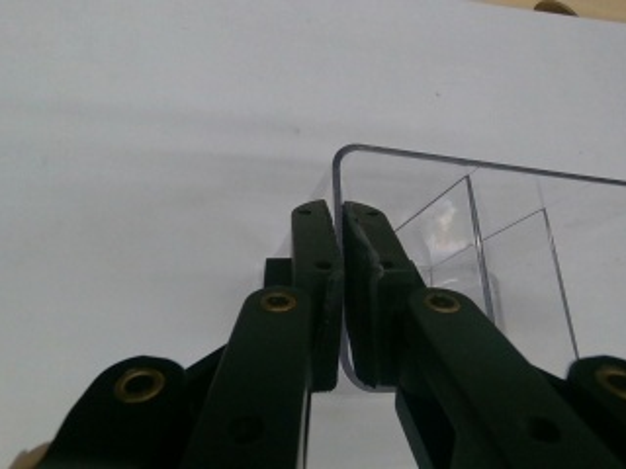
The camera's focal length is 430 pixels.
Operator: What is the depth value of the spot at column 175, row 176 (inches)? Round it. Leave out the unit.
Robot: 8
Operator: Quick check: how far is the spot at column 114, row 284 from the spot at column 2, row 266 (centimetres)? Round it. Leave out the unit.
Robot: 4
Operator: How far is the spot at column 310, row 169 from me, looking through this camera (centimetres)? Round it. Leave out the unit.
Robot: 22
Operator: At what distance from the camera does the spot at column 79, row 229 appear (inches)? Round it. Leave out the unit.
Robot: 7
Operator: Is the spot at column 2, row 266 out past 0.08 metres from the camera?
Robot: Yep.
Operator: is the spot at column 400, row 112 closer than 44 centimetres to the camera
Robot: Yep.
